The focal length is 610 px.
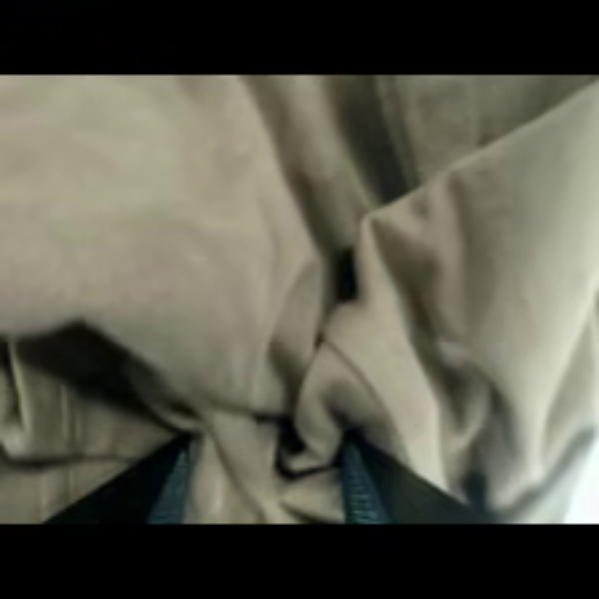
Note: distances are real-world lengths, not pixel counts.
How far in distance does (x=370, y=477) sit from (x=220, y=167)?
106 millimetres

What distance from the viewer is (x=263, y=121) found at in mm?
190

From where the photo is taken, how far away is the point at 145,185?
195 mm

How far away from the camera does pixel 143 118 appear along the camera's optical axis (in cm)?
18.9

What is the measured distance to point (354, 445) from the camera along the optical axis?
0.18 metres

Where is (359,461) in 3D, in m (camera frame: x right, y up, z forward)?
(0.028, -0.036, 0.172)

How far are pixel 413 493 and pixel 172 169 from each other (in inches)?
4.77

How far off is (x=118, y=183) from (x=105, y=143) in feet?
0.04

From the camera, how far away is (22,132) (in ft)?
0.61

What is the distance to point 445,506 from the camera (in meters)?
0.14

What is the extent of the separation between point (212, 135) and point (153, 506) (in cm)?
11.4

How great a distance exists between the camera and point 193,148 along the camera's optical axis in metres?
0.19

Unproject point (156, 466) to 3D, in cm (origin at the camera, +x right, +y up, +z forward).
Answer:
(-2.8, -3.6, 16.4)

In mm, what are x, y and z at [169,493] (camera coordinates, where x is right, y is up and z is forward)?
(-24, -42, 162)

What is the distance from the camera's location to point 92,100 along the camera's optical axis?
18.5 centimetres

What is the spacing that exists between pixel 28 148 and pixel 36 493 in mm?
118

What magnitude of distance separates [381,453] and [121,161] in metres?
0.12

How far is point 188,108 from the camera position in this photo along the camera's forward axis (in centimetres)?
18.9
